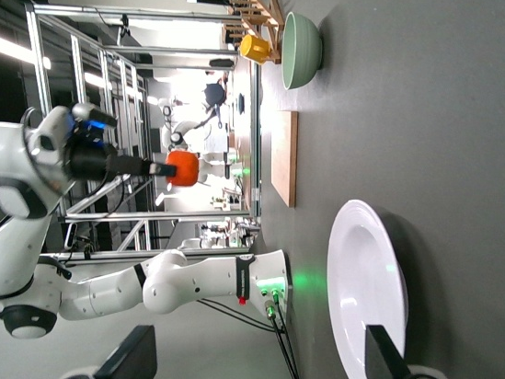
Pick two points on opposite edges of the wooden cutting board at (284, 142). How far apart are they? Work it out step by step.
True span ≈ 23.5 cm
Edge pixels: (284, 111), (284, 200)
Span in the image = 200 - 111 = 89 px
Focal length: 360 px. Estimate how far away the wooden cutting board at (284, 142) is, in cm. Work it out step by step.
Depth = focal length · true span / span in the image = 360 · 23.5 / 89 = 95.1 cm
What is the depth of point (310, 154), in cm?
73.3
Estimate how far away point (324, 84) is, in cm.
62.6
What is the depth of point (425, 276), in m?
0.328
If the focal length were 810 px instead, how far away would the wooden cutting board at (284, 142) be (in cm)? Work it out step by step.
Depth = focal length · true span / span in the image = 810 · 23.5 / 89 = 213.9 cm
